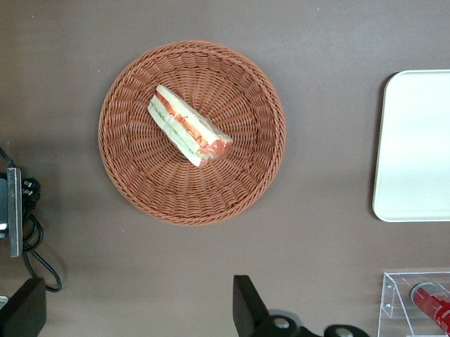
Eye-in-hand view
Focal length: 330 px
Prompt: Would someone be mistaken to describe the round reddish-brown wicker basket @ (252, 183) as smaller than the sandwich?
Response: yes

Prompt: If a list named the round reddish-brown wicker basket @ (252, 183) as the bulky one and the sandwich as the compact one, would the list contain an error?
Response: no

